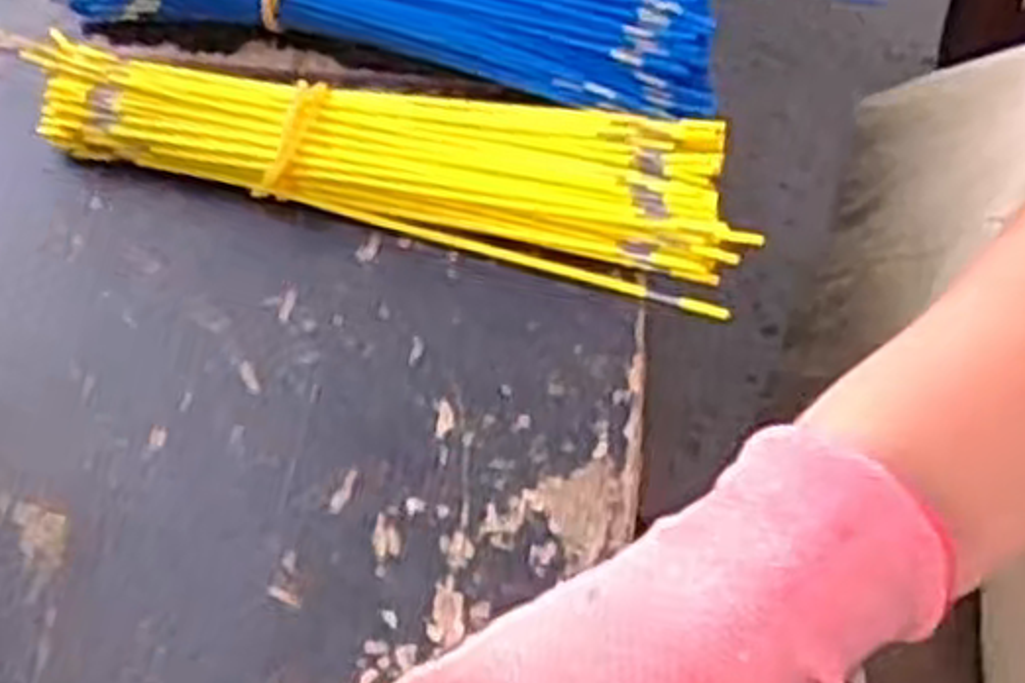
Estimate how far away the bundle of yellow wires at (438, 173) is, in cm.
48.6
